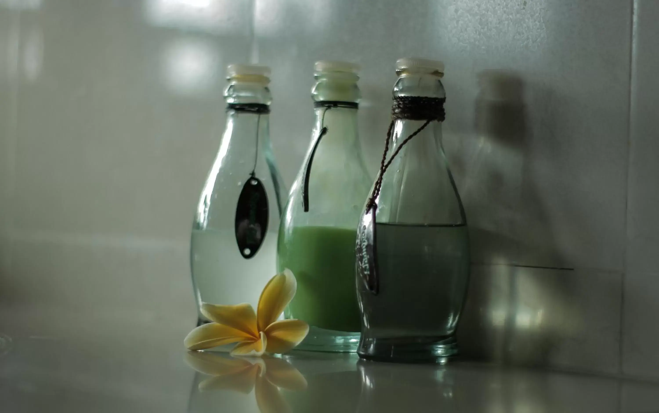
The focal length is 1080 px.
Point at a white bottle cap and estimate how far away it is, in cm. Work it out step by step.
Location: (420, 65)
Edge pixels: (396, 64), (443, 67)
Size in the image = sqrt((443 - 396)**2 + (67 - 64)**2) = 47 px
Actual size ~ 2.7 cm
Depth = focal length * actual size / size in the image = 1080 * 2.7 / 47 = 62.0 cm
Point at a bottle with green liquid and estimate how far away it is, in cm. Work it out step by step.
Location: (328, 215)
Edge pixels: (320, 349), (336, 62)
Size in the image = sqrt((336 - 320)**2 + (349 - 62)**2) = 287 px
Actual size ~ 17.0 cm
Depth = focal length * actual size / size in the image = 1080 * 17.0 / 287 = 64.0 cm
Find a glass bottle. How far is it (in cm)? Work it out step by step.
Location: (412, 232)
Edge pixels: (406, 359), (420, 61)
Size in the image = sqrt((420 - 406)**2 + (359 - 61)**2) = 298 px
Actual size ~ 16.7 cm
Depth = focal length * actual size / size in the image = 1080 * 16.7 / 298 = 60.5 cm
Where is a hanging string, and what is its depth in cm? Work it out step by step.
Location: (411, 113)
Edge pixels: (366, 209), (426, 97)
Size in the image = sqrt((426 - 366)**2 + (209 - 97)**2) = 127 px
Actual size ~ 7.2 cm
Depth = focal length * actual size / size in the image = 1080 * 7.2 / 127 = 61.2 cm
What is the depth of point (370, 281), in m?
0.595
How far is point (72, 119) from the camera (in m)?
0.839
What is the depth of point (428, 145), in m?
0.621
